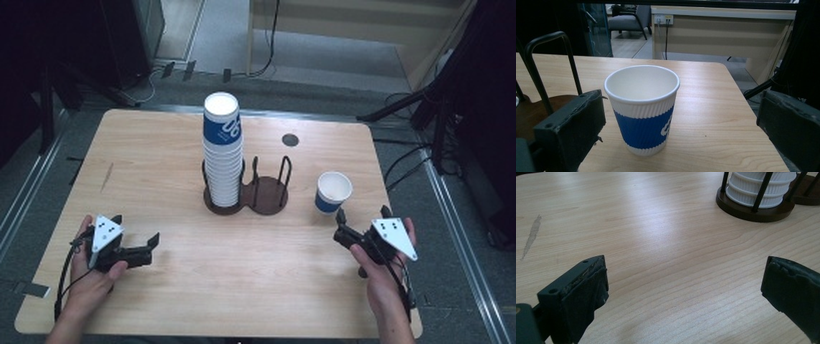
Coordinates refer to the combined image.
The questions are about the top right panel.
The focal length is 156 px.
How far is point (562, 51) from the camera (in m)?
1.29
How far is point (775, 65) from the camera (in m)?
1.50
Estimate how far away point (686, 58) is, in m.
2.35
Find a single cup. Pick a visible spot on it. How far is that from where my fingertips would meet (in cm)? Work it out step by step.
Where the fingertips would meet: at (679, 94), depth ≈ 11.2 cm
Single cup: at (642, 107), depth ≈ 14.0 cm
Forward = object depth - fingertip depth = 14.0 - 11.2 = 2.8 cm
Right of the fingertips ≈ -3.1 cm
Down from the fingertips ≈ 1.3 cm
Total distance = sqrt(forward^2 + right^2 + down^2) = sqrt(2.8^2 + (-3.1)^2 + 1.3^2) = 4.4 cm
